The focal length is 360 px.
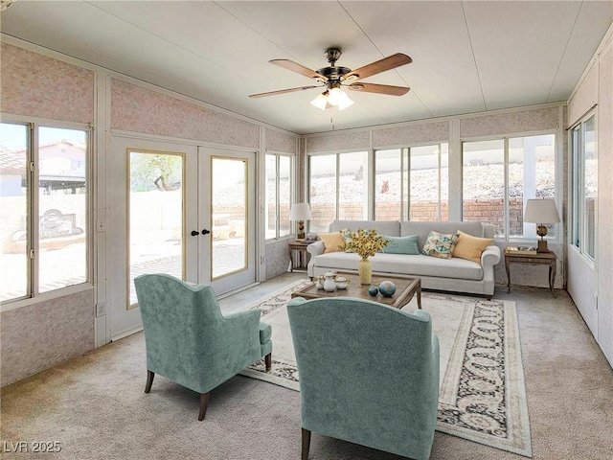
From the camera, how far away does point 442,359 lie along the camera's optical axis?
9.69 feet

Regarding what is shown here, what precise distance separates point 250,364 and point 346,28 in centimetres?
253

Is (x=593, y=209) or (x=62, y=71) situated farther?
(x=593, y=209)

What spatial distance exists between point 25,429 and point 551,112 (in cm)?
643

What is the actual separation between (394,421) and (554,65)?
3.65 metres

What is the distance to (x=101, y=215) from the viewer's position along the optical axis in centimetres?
340

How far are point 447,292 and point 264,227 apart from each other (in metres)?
2.88

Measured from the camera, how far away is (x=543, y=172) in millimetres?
5191

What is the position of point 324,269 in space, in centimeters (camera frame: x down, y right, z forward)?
(60, 27, 550)

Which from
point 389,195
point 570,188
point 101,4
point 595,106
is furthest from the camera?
point 389,195

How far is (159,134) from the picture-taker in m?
3.94

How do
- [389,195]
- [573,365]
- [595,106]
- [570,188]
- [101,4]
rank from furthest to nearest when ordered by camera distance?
[389,195], [570,188], [595,106], [573,365], [101,4]

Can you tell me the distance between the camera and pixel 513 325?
3703 mm

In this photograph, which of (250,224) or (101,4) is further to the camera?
(250,224)

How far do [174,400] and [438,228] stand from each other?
4.32m

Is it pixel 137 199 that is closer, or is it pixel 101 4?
pixel 101 4

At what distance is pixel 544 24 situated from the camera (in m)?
2.66

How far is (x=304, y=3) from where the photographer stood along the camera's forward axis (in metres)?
2.32

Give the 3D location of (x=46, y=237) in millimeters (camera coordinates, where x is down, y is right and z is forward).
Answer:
(59, -2143, 3008)

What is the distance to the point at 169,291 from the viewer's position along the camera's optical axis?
218 centimetres

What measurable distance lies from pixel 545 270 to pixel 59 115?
598cm

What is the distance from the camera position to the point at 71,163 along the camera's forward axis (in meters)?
3.16

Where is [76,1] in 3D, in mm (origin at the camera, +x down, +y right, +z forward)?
(-1410, -1422, 2252)
